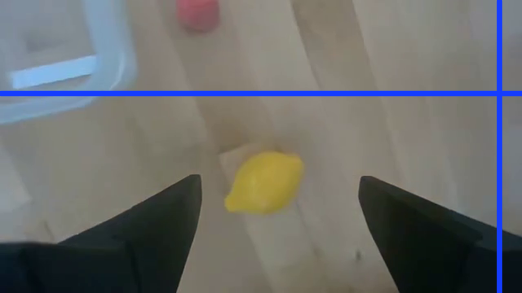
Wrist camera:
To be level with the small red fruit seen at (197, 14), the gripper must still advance 0.11 metres.
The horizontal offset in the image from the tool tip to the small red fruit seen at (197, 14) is 0.05 metres to the left.
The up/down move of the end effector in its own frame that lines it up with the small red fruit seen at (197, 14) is 0.08 metres up.
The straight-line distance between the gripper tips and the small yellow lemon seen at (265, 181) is 0.07 metres.
